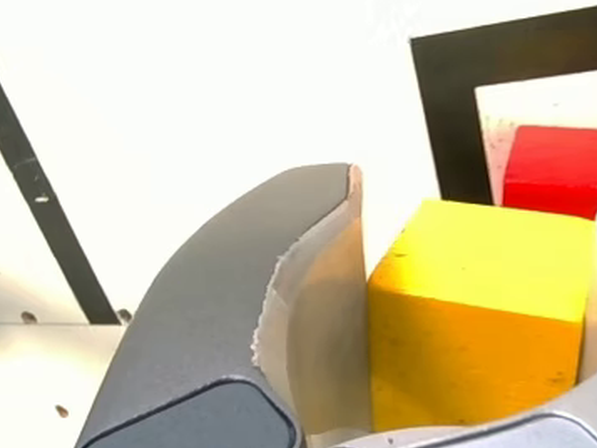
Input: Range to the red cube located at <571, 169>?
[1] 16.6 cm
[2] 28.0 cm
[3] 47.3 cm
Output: [1]
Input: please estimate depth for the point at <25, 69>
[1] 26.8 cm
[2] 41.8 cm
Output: [1]
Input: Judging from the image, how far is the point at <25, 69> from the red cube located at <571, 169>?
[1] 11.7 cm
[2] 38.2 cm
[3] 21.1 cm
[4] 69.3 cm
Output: [3]
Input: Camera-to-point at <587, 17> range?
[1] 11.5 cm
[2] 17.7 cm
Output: [2]
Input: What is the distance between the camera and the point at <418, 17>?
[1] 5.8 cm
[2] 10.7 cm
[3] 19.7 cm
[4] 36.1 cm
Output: [3]
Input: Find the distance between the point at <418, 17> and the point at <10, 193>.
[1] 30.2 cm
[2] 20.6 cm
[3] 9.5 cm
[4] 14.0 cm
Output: [2]
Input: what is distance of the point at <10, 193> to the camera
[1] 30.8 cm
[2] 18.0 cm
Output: [1]
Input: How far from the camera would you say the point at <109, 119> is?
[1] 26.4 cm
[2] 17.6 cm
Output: [1]
